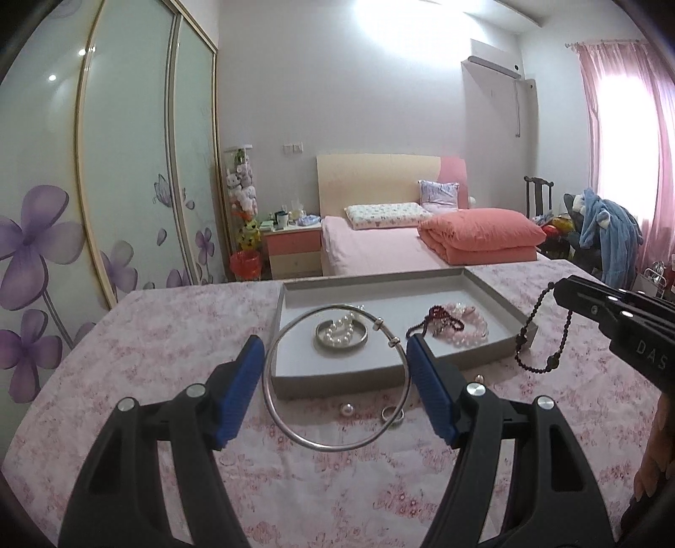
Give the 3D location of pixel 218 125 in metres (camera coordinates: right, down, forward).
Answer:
(-1.062, -1.347, 1.880)

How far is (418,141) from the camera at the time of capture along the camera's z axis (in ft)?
7.069

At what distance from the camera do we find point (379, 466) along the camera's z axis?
0.545 feet

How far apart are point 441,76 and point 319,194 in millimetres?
1800

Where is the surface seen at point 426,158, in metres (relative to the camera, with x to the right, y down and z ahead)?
(0.854, -1.108, 2.178)

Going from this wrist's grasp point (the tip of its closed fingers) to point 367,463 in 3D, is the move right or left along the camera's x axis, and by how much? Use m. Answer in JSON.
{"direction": "right", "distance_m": 0.025}

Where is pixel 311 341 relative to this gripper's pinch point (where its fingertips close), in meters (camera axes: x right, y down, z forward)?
(-0.032, 0.051, 0.194)

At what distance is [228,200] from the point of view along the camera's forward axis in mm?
2071

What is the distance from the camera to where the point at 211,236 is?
1878 mm

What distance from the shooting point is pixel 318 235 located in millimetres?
2039

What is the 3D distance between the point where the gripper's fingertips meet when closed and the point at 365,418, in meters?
0.133

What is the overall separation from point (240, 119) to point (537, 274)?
2.383m

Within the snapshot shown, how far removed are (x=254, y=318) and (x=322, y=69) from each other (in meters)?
2.385

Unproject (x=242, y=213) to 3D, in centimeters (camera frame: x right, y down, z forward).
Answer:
(-79.7, -52.6, 205.4)

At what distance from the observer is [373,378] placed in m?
0.237

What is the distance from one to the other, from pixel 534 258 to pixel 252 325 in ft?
5.318

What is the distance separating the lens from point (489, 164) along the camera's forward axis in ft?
7.524

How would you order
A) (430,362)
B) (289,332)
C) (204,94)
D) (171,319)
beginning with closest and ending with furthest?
1. (430,362)
2. (289,332)
3. (171,319)
4. (204,94)

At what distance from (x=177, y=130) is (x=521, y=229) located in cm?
215.8

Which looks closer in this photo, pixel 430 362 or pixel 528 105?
pixel 430 362

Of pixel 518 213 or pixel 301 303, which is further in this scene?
pixel 518 213

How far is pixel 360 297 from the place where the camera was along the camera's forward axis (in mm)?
417

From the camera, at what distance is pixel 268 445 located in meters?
0.187

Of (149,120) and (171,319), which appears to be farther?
(149,120)

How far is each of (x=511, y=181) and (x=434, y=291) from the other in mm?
2939

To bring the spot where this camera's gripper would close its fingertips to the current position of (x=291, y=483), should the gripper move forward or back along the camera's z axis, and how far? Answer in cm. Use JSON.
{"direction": "forward", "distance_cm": 2.3}

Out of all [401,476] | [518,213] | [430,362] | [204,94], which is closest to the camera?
[430,362]
